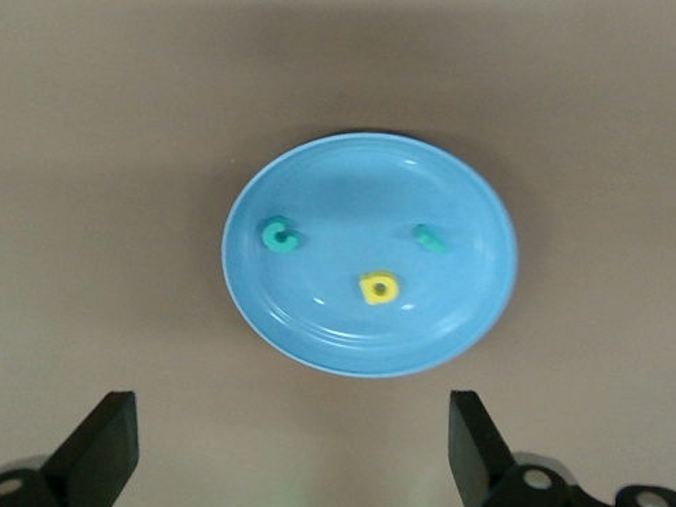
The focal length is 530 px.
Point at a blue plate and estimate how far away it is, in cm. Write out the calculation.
Pixel: (371, 246)
Edges: (223, 254), (515, 254)
Apparent span = 515 - 223 = 292 px
Real span ≈ 19.5 cm
Distance from the camera = focal length * real span / apparent span = 530 * 19.5 / 292 = 35.4 cm
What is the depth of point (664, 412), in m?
0.436
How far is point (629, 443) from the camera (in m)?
0.455
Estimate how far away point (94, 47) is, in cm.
33.0
